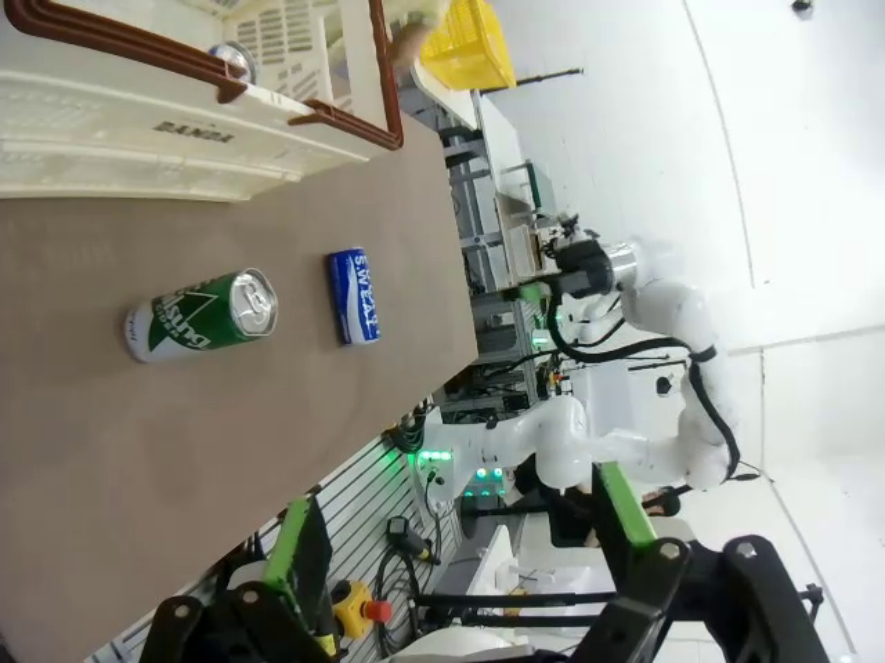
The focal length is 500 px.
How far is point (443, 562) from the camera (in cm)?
122.6
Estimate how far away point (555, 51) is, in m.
4.20
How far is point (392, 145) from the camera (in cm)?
43.3
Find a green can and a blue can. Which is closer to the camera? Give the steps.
Green can: pixel (201, 315), depth ≈ 32.6 cm
Blue can: pixel (356, 296), depth ≈ 66.7 cm
Depths: 32.6 < 66.7
Closer to the camera: green can
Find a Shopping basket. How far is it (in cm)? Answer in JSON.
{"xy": [168, 131], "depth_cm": 26.7}
